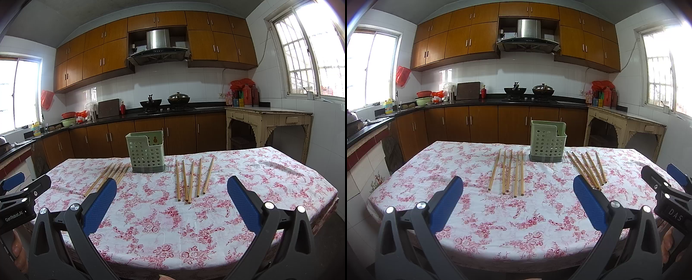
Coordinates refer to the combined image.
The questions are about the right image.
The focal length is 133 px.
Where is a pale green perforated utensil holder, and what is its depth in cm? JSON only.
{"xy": [547, 141], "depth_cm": 45.6}
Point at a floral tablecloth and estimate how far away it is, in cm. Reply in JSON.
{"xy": [480, 215], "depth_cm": 24.4}
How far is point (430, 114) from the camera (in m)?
1.567
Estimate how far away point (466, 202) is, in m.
0.275
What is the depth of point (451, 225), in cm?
20.5
